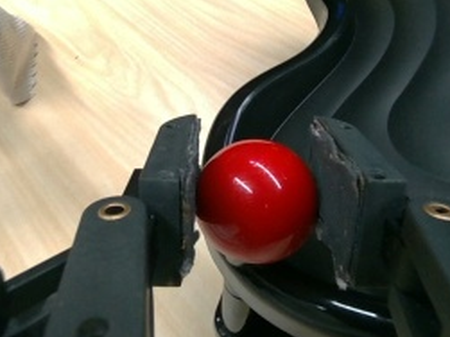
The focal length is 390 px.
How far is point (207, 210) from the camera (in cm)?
9.2
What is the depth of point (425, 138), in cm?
16.3
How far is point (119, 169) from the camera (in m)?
0.270
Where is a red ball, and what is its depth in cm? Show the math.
Pixel: (257, 199)
Edges: (258, 140), (258, 264)
Apparent size = 264 − 140 = 124 px
True size ≈ 3.0 cm
Depth = focal length × true size / apparent size = 390 × 3.0 / 124 = 9.4 cm
